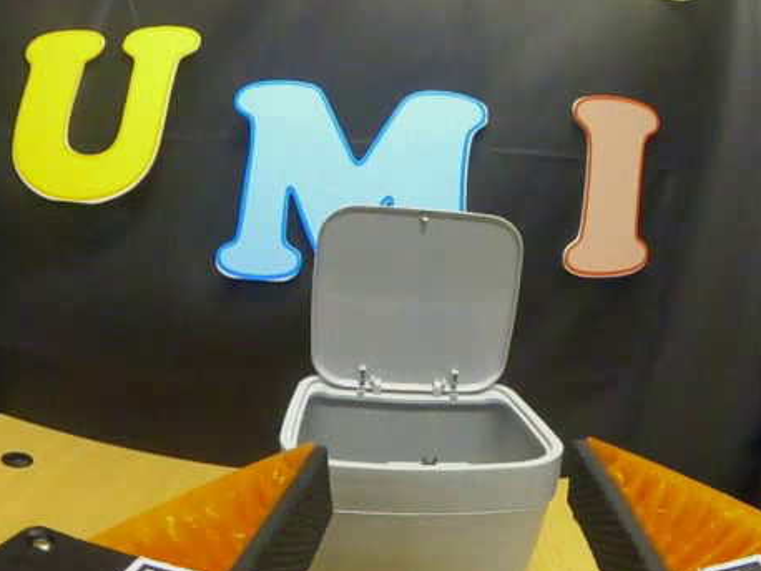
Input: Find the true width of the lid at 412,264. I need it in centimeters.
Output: 18.7 cm, roughly.
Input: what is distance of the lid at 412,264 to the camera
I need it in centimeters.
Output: Approximately 47.2 cm.
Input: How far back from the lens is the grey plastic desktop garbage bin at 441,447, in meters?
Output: Depth: 0.492 m.
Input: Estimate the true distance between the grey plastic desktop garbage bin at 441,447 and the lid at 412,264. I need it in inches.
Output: About 8.5 in apart.
